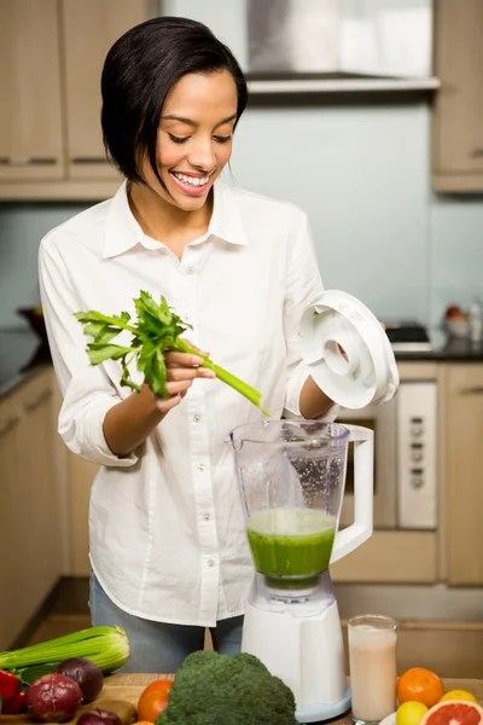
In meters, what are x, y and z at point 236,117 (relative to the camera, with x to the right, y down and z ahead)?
(-0.01, -0.32, 1.40)

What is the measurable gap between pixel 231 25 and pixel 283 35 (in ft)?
0.62

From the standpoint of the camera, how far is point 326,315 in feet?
4.11

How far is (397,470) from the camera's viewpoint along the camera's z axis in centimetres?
337

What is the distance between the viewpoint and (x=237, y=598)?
1518mm

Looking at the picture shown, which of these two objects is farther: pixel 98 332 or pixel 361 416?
pixel 361 416

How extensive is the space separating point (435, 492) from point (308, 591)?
2263 millimetres

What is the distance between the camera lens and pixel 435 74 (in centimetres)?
347

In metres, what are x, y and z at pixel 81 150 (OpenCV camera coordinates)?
(-0.52, -0.69, 3.50)

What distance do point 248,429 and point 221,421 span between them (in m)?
0.22

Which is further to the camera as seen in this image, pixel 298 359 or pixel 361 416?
pixel 361 416

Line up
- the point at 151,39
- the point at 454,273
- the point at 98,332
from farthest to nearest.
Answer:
the point at 454,273 > the point at 151,39 > the point at 98,332

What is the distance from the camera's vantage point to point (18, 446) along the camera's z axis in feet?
9.98

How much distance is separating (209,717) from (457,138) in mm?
2751

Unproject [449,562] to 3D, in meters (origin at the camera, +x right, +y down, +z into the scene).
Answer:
(0.67, 0.64, 3.41)

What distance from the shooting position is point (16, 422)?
301cm

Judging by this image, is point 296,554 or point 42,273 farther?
point 42,273

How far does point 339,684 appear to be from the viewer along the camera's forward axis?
120 centimetres

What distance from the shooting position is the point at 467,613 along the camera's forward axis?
3.43 metres

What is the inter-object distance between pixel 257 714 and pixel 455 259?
9.75 feet

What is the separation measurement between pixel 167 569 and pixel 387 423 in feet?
6.32

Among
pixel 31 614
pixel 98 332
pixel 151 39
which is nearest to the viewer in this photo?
pixel 98 332

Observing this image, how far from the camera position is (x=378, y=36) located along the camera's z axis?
348cm
